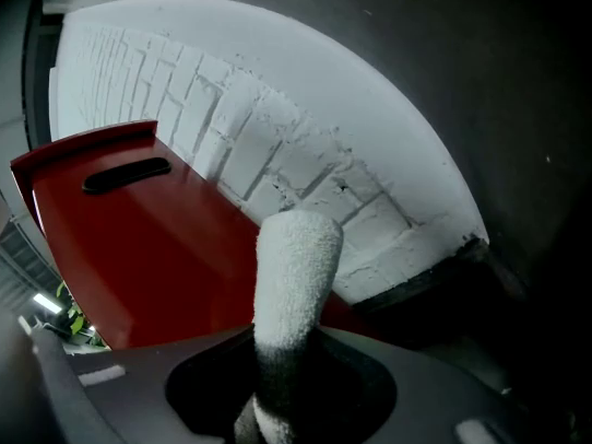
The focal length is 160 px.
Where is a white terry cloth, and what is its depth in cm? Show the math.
Pixel: (300, 244)
Edge pixels: (295, 346), (301, 211)
Apparent span = √((301 − 295)² + (346 − 211)²) = 135 px
Physical span ≈ 7.4 cm
Distance = focal length × physical span ÷ apparent span = 160 × 7.4 ÷ 135 = 8.8 cm
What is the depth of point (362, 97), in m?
0.12
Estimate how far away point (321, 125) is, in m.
0.16
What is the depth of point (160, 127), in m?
0.24
